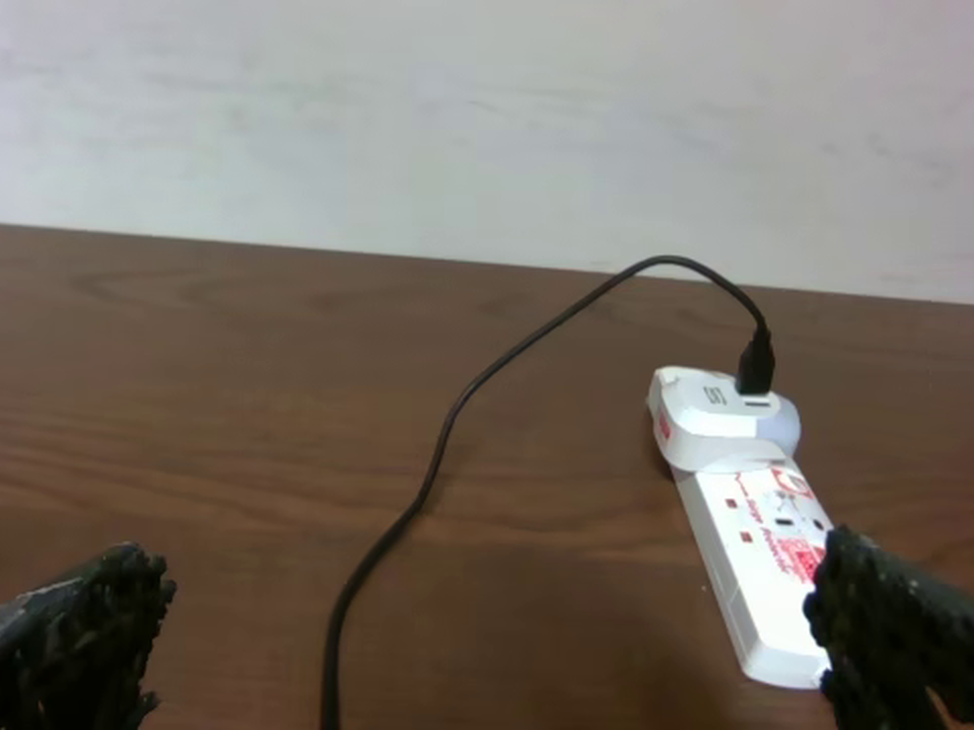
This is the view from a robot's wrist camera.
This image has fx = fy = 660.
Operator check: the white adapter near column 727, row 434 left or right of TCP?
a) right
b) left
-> a) right
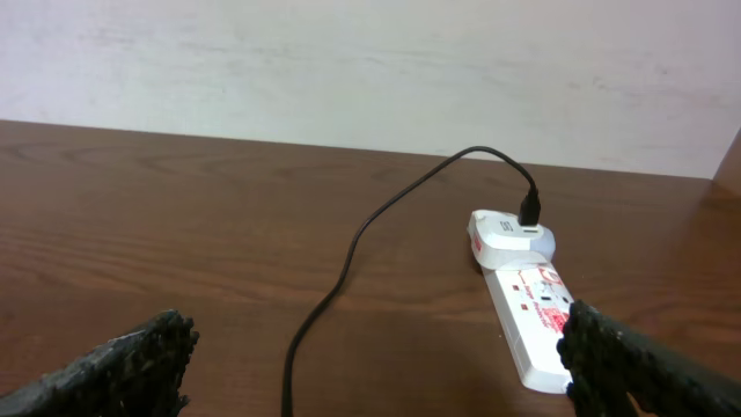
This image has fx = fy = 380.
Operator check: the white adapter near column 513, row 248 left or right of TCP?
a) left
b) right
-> b) right
